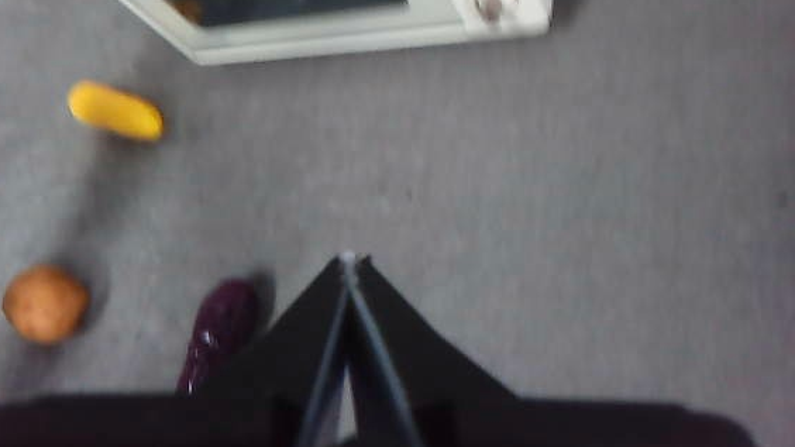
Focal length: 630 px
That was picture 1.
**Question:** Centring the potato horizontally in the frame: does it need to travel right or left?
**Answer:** right

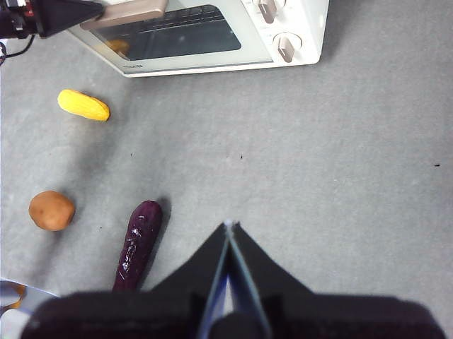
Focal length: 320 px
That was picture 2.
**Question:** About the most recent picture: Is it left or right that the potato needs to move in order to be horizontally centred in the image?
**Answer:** right

